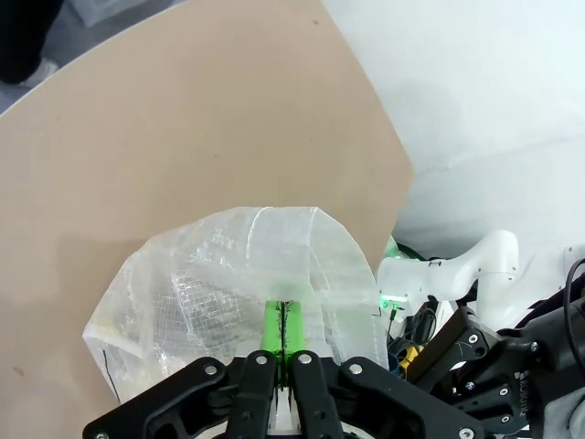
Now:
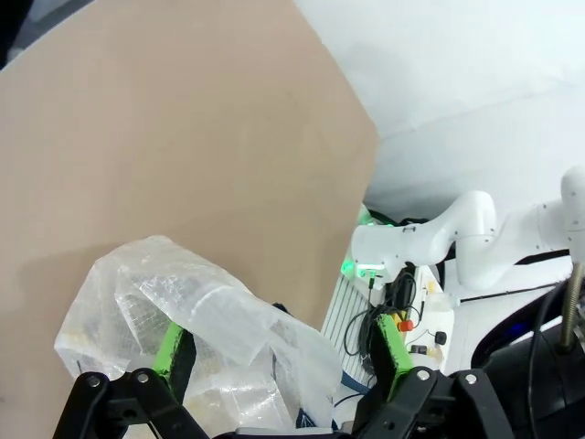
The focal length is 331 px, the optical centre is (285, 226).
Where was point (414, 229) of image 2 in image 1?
[440, 263]
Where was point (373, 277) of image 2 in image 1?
[395, 309]
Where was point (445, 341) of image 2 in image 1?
hidden
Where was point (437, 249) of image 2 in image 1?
[460, 285]
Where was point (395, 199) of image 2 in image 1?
[423, 237]
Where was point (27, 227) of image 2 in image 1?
[72, 212]
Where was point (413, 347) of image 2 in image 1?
hidden
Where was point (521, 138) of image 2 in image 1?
[551, 182]
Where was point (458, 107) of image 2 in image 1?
[491, 148]
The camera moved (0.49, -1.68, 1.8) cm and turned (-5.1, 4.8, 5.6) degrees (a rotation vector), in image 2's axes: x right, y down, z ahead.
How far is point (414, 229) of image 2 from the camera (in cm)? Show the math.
Match in image 1: (440, 263)
Lens distortion: too large to triangulate
Depth ≈ 77.2 cm
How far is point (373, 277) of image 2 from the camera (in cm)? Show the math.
Match in image 1: (395, 309)
Lens distortion: too large to triangulate
Depth ≈ 82.8 cm
